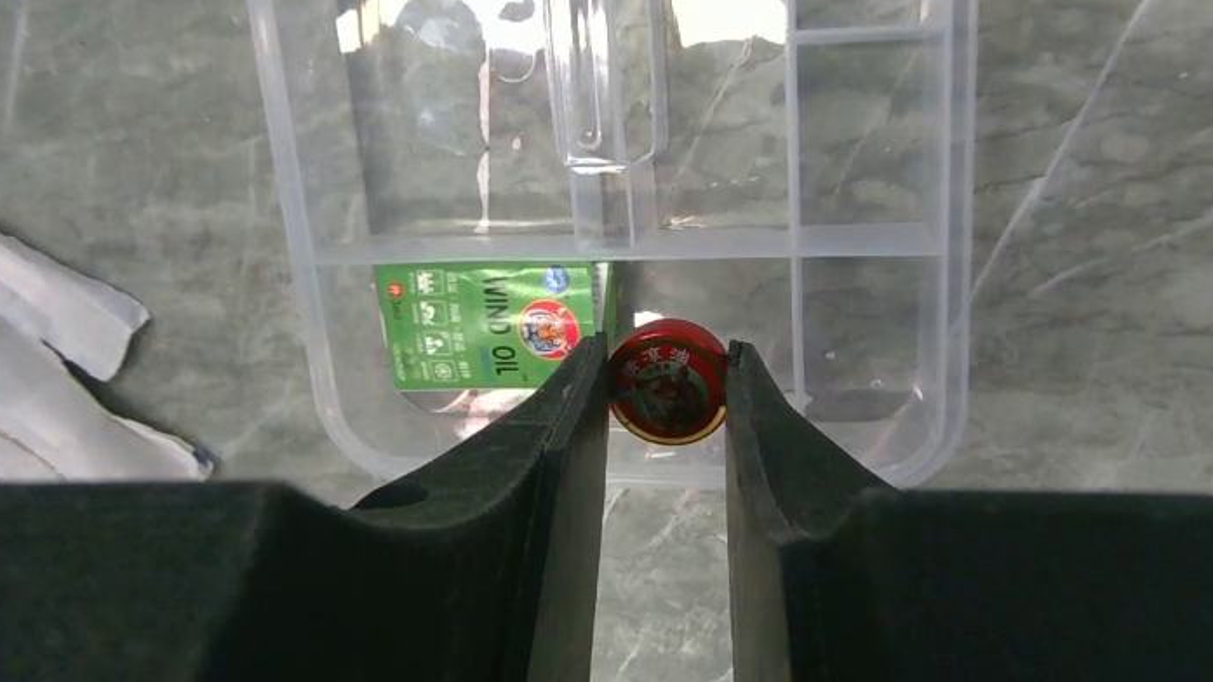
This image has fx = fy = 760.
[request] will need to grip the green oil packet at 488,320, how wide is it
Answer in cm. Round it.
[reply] 3 cm
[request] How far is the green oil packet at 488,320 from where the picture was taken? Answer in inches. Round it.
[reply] 7 in
